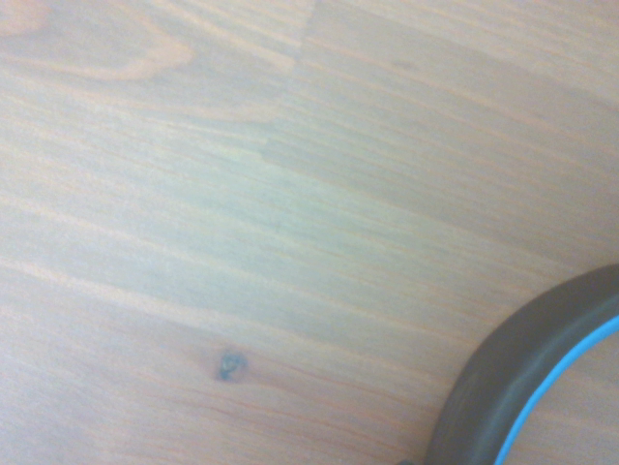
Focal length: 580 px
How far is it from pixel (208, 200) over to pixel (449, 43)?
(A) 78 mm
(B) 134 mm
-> A
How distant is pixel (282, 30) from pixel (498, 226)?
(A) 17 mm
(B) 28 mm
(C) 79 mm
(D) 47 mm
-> C
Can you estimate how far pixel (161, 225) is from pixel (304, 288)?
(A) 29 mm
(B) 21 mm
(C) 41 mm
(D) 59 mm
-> C
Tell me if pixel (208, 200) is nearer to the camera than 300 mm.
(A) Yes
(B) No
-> A
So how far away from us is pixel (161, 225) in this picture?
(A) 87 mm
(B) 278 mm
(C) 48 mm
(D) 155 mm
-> D
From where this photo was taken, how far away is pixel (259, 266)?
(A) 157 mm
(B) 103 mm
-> A
